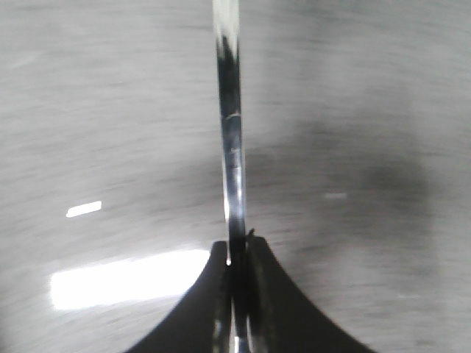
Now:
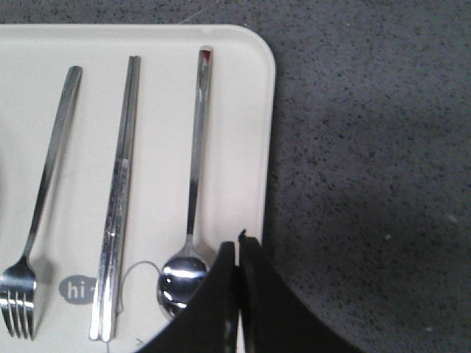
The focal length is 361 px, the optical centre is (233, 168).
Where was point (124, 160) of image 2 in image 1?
out of view
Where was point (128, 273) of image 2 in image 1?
out of view
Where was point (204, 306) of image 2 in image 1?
on the gripper
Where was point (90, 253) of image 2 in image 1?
out of view
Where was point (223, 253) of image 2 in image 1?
on the gripper
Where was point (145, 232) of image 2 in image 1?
out of view
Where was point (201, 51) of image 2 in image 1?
out of view
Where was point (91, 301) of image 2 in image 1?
out of view
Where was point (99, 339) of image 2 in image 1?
out of view
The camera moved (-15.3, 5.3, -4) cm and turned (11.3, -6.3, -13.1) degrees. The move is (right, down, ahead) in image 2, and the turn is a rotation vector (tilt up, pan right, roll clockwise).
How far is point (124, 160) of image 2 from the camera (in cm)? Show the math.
In image 1: out of view, so can't triangulate
Estimated depth ≈ 24.5 cm
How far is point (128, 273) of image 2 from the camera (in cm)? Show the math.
In image 1: out of view, so can't triangulate
Estimated depth ≈ 23.3 cm
